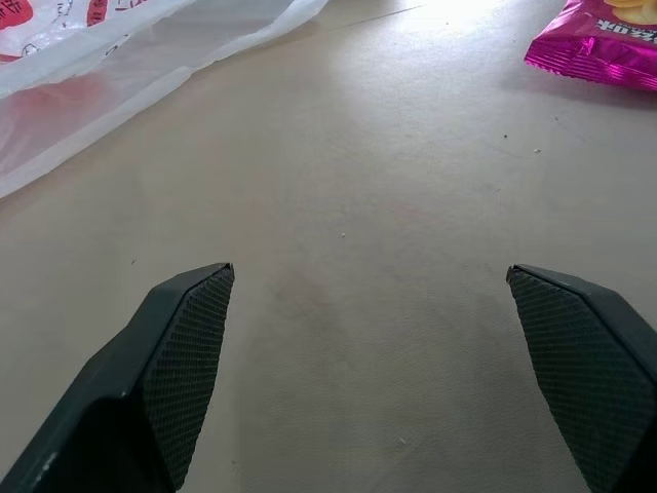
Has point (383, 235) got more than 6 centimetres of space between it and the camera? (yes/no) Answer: yes
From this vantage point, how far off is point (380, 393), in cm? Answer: 10.8
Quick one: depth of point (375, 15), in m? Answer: 0.233
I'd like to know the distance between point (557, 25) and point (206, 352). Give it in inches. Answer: 7.4
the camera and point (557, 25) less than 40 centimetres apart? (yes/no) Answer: yes
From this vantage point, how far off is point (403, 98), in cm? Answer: 18.6
